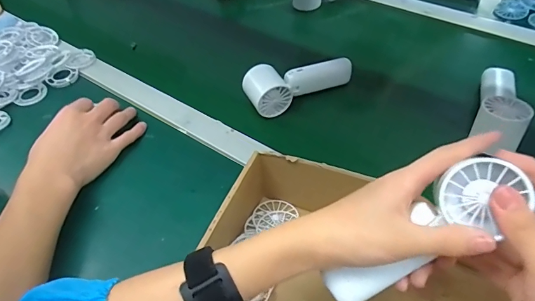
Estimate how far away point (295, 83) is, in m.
0.554
